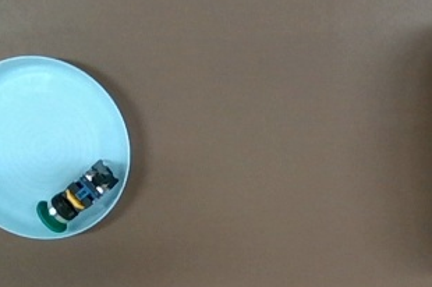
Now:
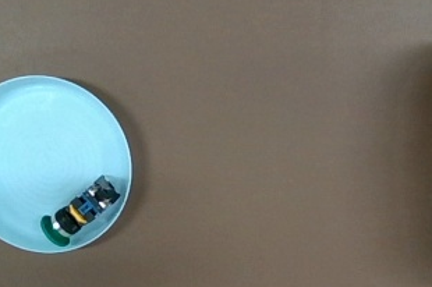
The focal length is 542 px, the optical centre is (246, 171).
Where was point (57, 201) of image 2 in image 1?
[54, 186]
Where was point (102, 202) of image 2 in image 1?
[100, 187]
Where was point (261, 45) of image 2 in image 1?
[264, 25]
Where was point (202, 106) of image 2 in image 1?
[203, 88]
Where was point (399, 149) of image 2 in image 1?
[406, 134]
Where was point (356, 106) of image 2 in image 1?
[362, 89]
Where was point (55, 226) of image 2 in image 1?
[51, 212]
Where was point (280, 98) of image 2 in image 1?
[284, 80]
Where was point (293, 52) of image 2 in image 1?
[297, 32]
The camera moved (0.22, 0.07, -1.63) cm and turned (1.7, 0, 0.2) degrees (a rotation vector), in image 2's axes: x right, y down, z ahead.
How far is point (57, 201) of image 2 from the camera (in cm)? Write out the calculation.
Match in image 1: (54, 186)
Lens distortion: small
Corrected for the turn = (54, 186) rotated by (-1.7, 0, -0.2) degrees = (54, 203)
Shift in x = 54 - 57 = -3 px, too small to triangulate
Estimated depth ≈ 57.3 cm
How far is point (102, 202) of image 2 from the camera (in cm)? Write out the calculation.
Match in image 1: (100, 187)
Lens distortion: small
Corrected for the turn = (100, 187) rotated by (-1.7, 0, -0.2) degrees = (100, 204)
Shift in x = 100 - 102 = -2 px, too small to triangulate
Estimated depth ≈ 54.3 cm
